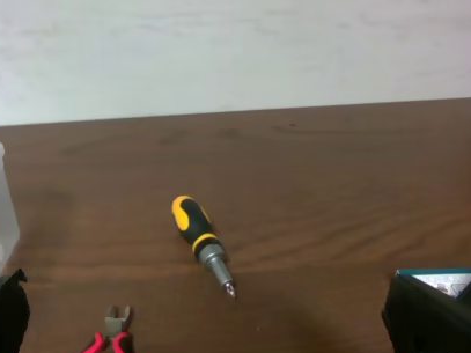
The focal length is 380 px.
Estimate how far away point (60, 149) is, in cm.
52.3
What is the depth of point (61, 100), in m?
0.579
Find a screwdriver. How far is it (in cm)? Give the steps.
Location: (191, 218)
Edges: (194, 254), (218, 240)
Span in the image = sqrt((218 - 194)^2 + (254 - 240)^2) = 28 px
True span: about 2.5 cm
Depth = focal length * true span / span in the image = 380 * 2.5 / 28 = 33.9 cm
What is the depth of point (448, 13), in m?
0.556
